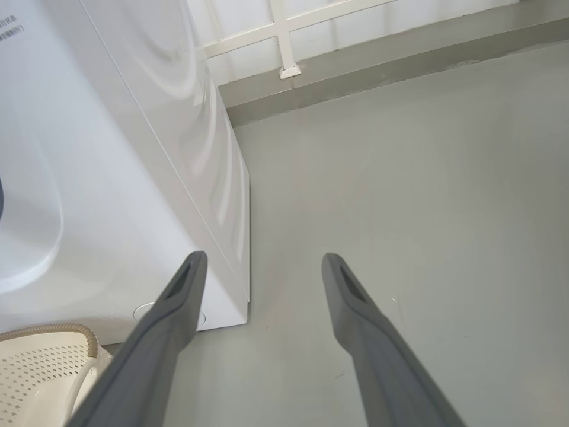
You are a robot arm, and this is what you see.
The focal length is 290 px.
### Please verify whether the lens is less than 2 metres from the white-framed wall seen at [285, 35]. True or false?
true

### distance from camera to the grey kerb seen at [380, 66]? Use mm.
840

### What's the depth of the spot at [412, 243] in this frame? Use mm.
479

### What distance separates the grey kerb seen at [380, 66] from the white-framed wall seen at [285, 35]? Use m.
0.281

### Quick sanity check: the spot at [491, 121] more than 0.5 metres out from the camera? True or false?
true

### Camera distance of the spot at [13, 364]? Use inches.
15.9

